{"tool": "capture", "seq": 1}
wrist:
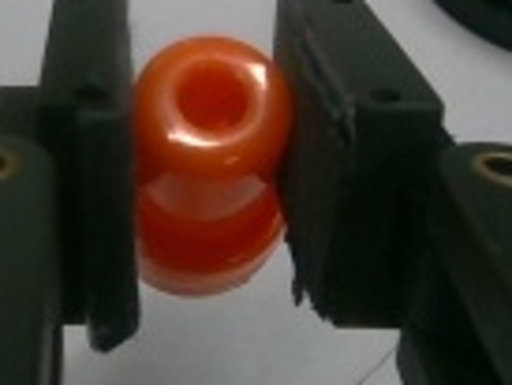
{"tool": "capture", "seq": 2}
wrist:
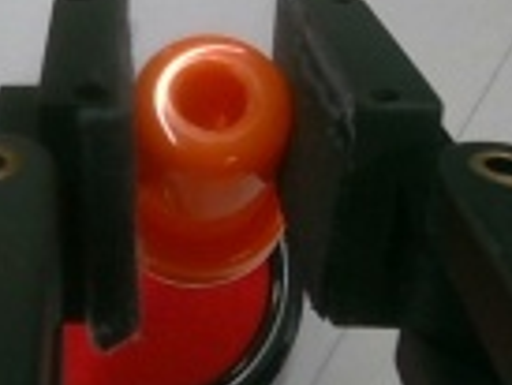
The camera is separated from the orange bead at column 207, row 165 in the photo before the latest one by four inches.
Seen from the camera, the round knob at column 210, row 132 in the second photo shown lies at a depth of four inches.
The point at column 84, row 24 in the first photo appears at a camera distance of four inches.
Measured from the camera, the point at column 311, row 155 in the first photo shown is four inches away.
